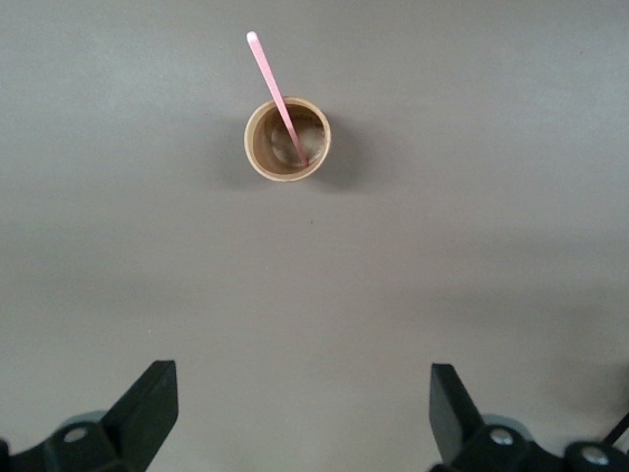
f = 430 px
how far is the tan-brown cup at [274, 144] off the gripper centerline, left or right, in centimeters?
6.0 left
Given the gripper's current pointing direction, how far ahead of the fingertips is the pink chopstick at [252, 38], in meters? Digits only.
0.172
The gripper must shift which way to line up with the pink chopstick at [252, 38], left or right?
left
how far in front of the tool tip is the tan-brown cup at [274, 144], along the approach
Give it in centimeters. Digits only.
37.1
